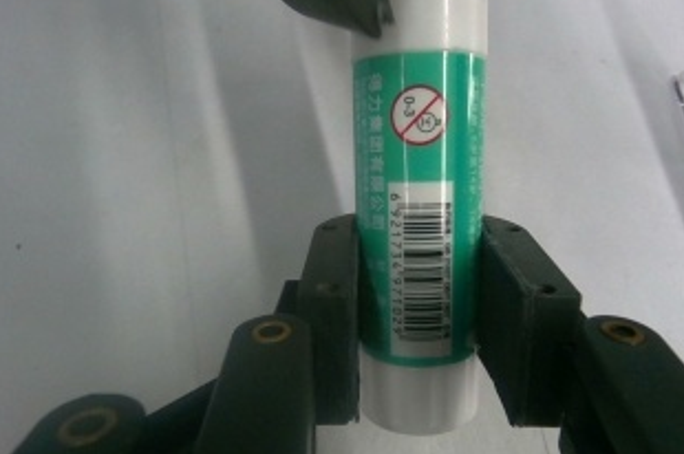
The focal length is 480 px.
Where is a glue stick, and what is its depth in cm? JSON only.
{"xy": [418, 67], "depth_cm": 7.2}
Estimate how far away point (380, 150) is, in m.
0.076
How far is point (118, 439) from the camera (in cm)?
5.0
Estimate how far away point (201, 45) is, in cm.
13.8
